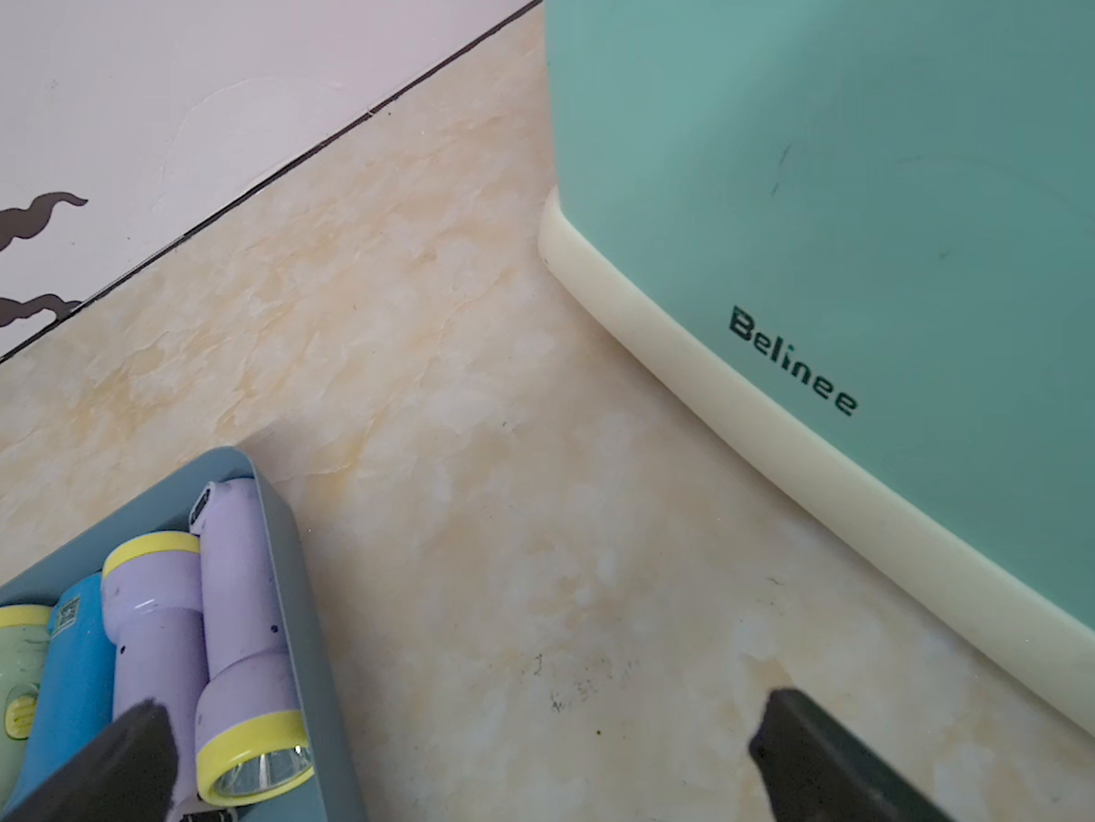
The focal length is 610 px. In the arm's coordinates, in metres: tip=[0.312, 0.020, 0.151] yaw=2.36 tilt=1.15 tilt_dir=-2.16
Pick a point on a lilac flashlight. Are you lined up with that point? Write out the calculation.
Lilac flashlight: pixel (251, 737)
Going straight down, the gripper lands at: (635, 818)
Offset right in the image ~ -0.120 m
Offset up in the image ~ 0.020 m
Image right, in the arm's axes = (cos(yaw), sin(yaw)) = (cos(2.36), sin(2.36)) = (-0.710, 0.704)
Image up, in the arm's axes = (-sin(yaw), cos(yaw)) = (-0.704, -0.710)
Move = offset right * image right + offset up * image up = -0.120 * (-0.710, 0.704) + 0.020 * (-0.704, -0.710) = (0.071, -0.099) m
Target = tip + move = (0.312, 0.020) + (0.071, -0.099) = (0.383, -0.079) m
Distance to move = sqrt(0.071**2 + (-0.099)**2) = 0.122 m
Lined up (within 0.02 m)? 0.122 >= 0.02, so no
